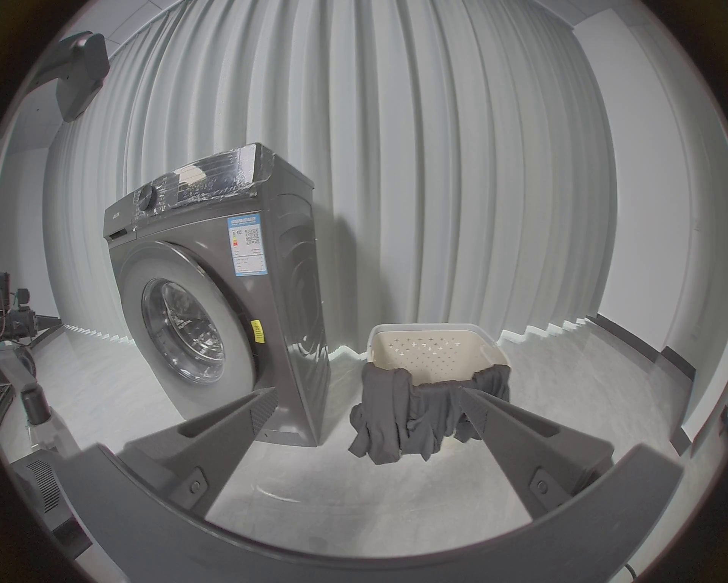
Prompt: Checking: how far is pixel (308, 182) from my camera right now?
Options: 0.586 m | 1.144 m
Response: 0.586 m

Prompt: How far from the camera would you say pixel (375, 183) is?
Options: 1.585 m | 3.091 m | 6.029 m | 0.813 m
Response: 0.813 m

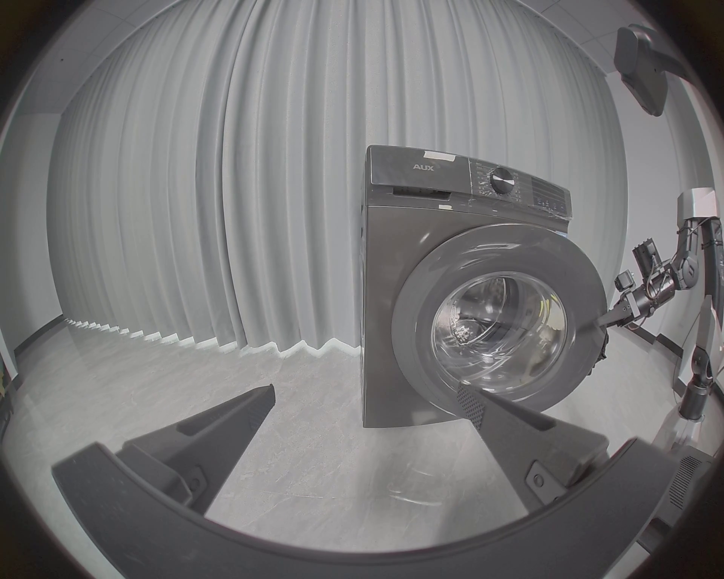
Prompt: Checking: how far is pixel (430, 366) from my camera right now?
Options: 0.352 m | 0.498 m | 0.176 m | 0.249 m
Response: 0.498 m

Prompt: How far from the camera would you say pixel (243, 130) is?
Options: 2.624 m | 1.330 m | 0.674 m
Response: 0.674 m

